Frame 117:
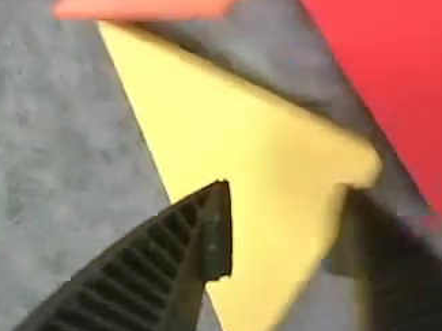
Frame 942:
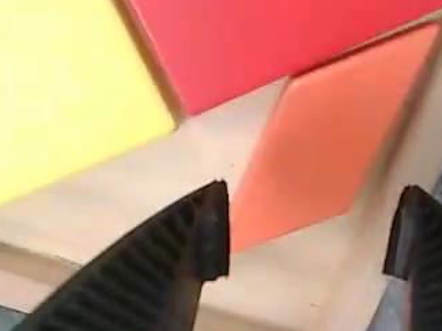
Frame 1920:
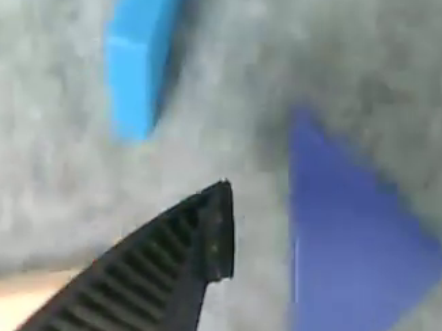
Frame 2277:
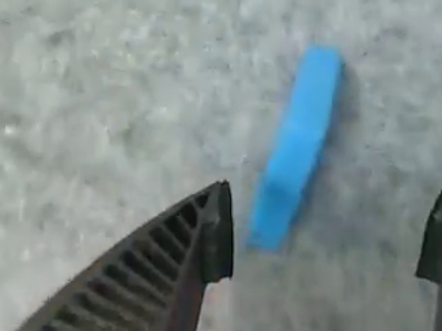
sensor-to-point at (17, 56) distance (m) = 0.148
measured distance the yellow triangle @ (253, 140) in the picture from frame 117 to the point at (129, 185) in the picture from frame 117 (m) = 0.035
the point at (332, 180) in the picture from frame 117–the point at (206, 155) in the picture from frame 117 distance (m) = 0.029
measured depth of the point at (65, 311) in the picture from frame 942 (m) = 0.093
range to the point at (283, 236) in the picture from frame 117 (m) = 0.147
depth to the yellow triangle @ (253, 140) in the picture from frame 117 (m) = 0.137
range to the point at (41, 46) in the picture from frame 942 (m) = 0.135
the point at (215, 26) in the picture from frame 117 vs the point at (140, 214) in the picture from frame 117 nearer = point at (215, 26) in the picture from frame 117
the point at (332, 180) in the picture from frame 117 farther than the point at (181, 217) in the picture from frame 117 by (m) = 0.029
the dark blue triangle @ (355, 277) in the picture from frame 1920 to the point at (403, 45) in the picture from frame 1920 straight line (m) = 0.051
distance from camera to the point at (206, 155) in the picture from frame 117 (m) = 0.138
